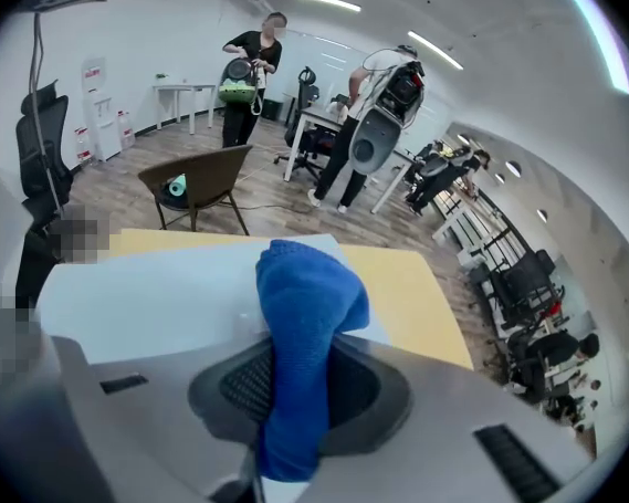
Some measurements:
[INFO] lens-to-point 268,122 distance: 3.35 m.
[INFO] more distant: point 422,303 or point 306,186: Point 306,186.
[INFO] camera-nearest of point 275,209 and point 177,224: Point 177,224.
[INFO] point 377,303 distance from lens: 0.25 m.
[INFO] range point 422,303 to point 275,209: 1.40 m.
